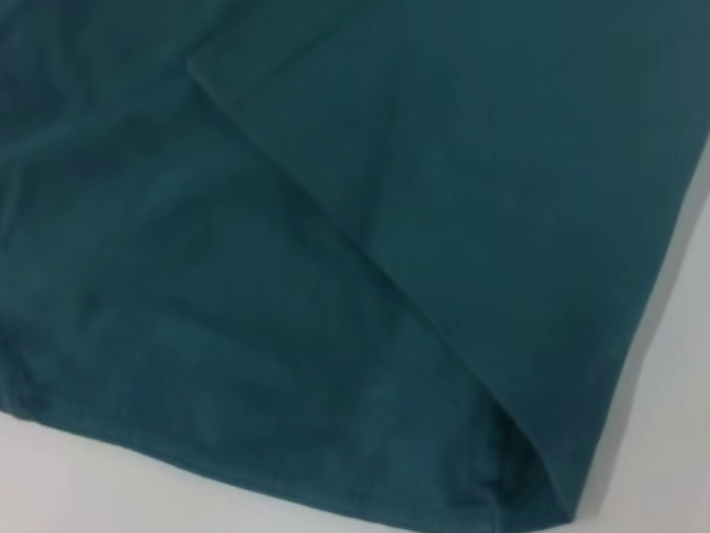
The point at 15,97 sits 25.9 centimeters from the camera.
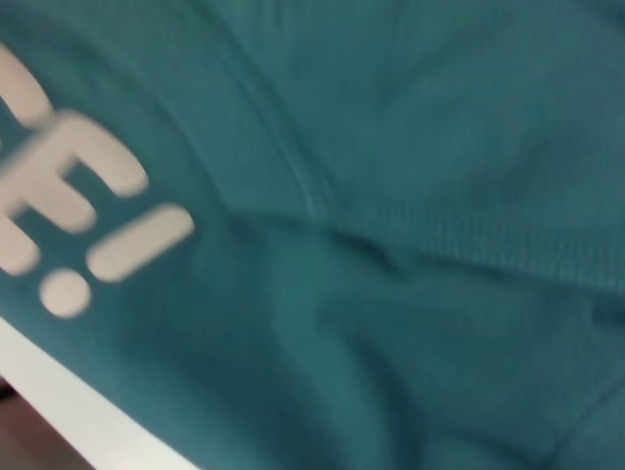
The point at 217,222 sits 23.6 centimeters from the camera.
